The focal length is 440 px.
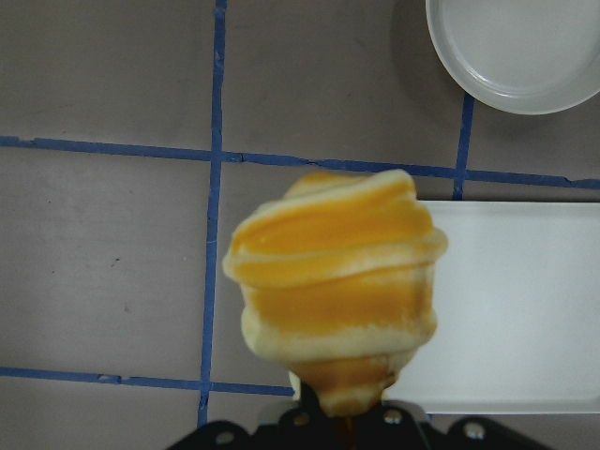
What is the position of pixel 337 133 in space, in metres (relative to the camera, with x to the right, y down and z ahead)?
(0.034, -0.088, 0.418)

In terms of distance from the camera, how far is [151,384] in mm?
457

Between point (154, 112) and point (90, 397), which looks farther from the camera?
point (90, 397)

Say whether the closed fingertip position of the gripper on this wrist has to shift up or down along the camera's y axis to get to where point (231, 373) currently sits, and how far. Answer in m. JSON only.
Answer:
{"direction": "down", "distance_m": 0.097}

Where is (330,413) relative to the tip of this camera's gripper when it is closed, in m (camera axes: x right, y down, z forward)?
(-0.003, -0.003, -0.033)

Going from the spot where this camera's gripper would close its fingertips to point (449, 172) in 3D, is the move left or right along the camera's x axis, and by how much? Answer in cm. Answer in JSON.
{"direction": "right", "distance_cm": 13.2}

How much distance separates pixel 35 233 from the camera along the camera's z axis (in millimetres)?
432

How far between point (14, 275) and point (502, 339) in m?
0.501

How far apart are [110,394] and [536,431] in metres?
0.456

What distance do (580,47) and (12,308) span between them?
2.003ft

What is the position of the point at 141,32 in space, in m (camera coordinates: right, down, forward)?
(-0.149, -0.179, 0.404)

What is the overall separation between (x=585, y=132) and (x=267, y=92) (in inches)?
12.13

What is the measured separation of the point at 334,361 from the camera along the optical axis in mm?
126

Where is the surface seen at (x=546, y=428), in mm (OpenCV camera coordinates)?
(261, 218, 464)

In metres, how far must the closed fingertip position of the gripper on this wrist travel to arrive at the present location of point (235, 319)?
0.299

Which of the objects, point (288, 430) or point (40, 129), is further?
point (40, 129)

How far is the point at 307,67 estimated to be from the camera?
1.341 feet

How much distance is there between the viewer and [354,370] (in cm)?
12.7

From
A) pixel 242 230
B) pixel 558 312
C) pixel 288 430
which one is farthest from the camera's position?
pixel 558 312

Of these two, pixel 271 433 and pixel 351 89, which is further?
pixel 351 89

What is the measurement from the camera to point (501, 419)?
1.514 feet

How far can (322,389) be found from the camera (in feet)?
0.418

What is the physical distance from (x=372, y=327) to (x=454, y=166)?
1.099 feet

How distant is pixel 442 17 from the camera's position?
39.3 cm

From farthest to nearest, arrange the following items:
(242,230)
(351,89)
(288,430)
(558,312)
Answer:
1. (558,312)
2. (351,89)
3. (242,230)
4. (288,430)

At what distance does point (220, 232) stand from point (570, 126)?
35.4 centimetres

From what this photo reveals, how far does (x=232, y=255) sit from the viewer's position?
13.6cm
